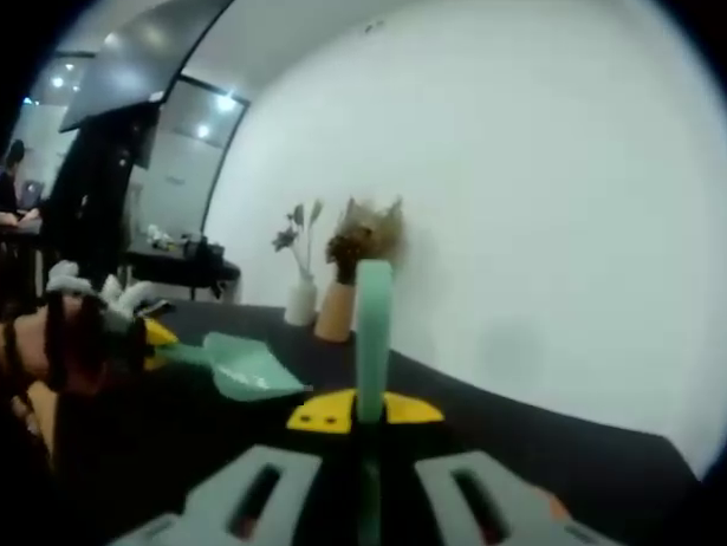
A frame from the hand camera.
A string stretched from the spot at pixel (193, 151) to the dark tabletop at pixel (514, 426) would measure 2678 mm.
The dark tabletop at pixel (514, 426) is at a depth of 295 mm.
Relative to the camera, the spot at pixel (320, 361) sits at a depth of 441 mm.
Of the spot at pixel (385, 138) and the spot at pixel (549, 241), the one in front from the camera's view is the spot at pixel (549, 241).
The straight-line distance between the spot at pixel (385, 138) and the spot at pixel (320, 361) is 666 mm.
The camera sees the spot at pixel (450, 140) at a depth of 564 mm.
